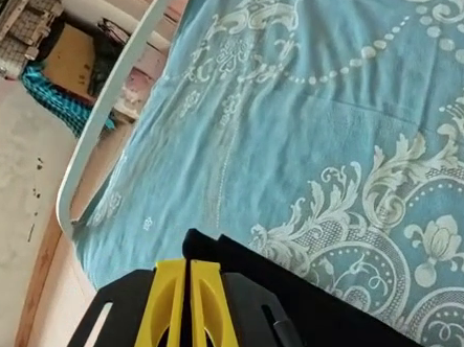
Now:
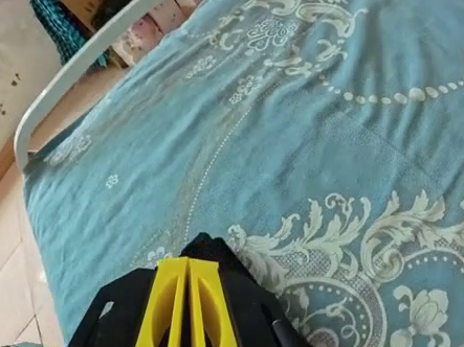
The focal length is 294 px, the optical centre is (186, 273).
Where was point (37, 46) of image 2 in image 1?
[48, 128]
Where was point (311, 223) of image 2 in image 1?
[316, 200]
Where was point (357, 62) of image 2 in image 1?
[311, 46]
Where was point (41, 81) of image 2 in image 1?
[63, 157]
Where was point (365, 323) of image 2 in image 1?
[387, 270]
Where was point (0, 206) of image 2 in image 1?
[60, 277]
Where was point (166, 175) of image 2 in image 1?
[189, 204]
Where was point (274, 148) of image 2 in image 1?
[268, 150]
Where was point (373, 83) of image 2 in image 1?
[329, 59]
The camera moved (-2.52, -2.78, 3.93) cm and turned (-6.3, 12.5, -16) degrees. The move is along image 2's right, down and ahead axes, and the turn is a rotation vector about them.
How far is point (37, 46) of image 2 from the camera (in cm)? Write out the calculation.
Match in image 1: (48, 128)
Lens distortion: too large to triangulate
Estimated depth ≈ 177.1 cm
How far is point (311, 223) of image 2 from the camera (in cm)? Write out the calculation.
Match in image 1: (316, 200)
Lens distortion: too large to triangulate
Estimated depth ≈ 25.0 cm
